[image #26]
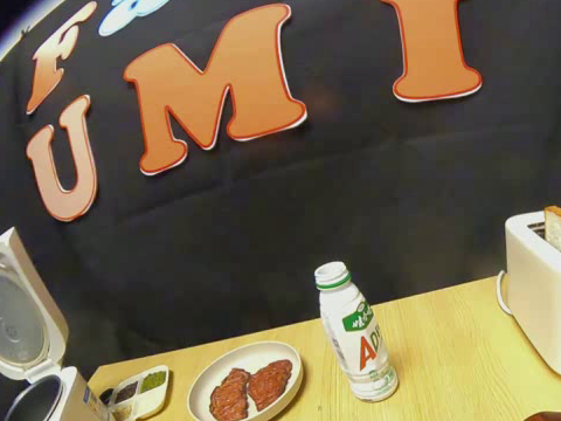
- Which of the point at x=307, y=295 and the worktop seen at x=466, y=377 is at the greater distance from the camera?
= point at x=307, y=295
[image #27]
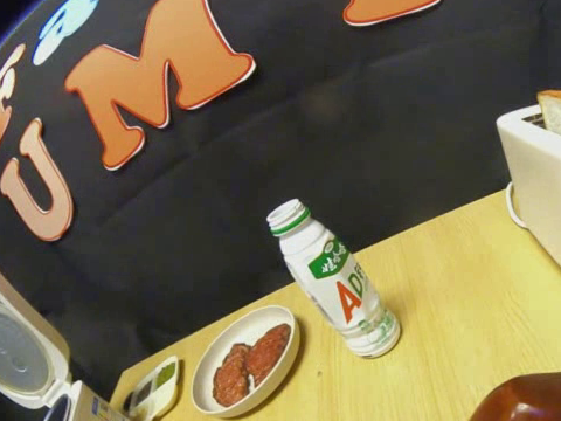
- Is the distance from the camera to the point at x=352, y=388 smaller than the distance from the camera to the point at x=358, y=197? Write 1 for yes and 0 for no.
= 1
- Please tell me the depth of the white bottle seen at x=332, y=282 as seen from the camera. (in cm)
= 33.9
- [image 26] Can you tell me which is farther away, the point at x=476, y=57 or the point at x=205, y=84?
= point at x=205, y=84
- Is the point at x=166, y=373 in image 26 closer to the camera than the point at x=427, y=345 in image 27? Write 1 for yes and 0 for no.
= 0
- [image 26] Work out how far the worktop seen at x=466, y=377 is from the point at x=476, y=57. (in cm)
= 60.0
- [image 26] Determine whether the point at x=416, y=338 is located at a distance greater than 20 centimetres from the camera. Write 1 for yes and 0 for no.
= 1
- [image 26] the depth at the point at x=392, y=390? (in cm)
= 39.8
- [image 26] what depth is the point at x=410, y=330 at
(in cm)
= 52.6
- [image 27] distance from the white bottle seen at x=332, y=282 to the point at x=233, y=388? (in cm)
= 25.1
